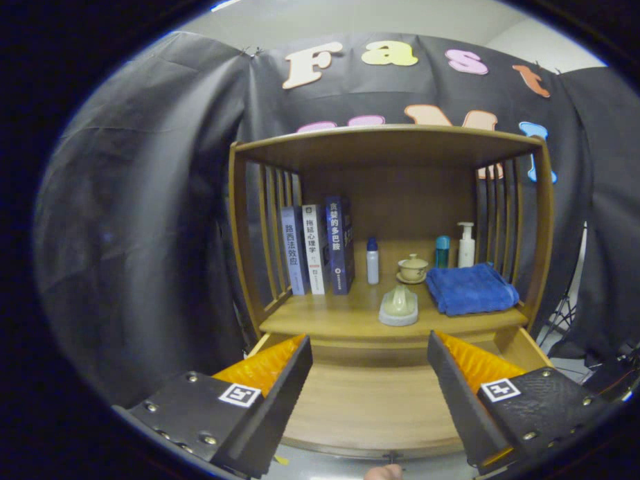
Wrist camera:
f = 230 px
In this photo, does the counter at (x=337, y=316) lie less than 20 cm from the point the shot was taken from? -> no
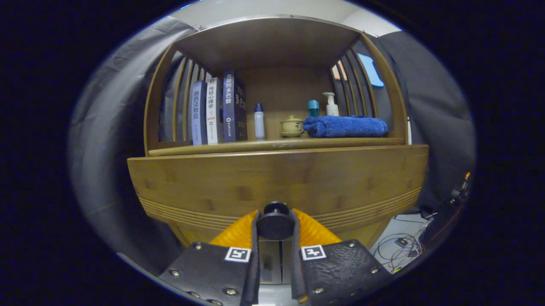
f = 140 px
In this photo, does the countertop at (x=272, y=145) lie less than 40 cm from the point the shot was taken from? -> yes
